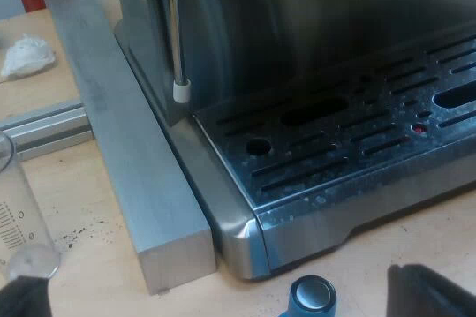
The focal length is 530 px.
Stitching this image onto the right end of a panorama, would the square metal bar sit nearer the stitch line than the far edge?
Yes.

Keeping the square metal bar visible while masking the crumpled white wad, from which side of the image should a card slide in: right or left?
Left.

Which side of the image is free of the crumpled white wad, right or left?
Right.

